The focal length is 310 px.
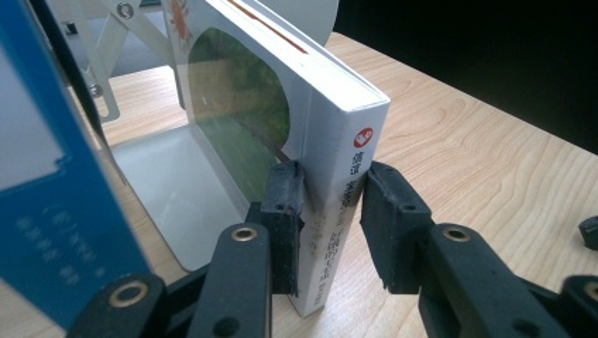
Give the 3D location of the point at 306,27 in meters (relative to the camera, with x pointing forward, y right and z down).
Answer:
(0.146, 0.003, -0.068)

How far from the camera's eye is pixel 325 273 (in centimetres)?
13.3

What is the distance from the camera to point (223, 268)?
0.060 metres

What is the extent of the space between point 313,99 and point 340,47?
40.4cm

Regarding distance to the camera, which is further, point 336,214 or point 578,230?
point 578,230

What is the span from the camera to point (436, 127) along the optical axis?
314 mm

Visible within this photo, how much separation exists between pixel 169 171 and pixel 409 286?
198mm

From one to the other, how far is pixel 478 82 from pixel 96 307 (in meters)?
0.830

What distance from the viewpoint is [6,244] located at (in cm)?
6.5

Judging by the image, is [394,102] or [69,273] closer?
[69,273]

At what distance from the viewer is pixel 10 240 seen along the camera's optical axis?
2.58 inches

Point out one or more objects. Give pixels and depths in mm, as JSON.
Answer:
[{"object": "white-spined book", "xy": [332, 175], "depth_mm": 84}]

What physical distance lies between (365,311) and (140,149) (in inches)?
7.94

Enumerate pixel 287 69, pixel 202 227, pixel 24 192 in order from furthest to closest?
1. pixel 202 227
2. pixel 287 69
3. pixel 24 192

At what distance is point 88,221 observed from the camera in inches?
2.95

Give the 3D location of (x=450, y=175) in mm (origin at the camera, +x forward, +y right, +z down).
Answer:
(260, 129, 5)

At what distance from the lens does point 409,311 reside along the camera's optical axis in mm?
171

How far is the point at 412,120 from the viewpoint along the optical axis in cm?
31.8
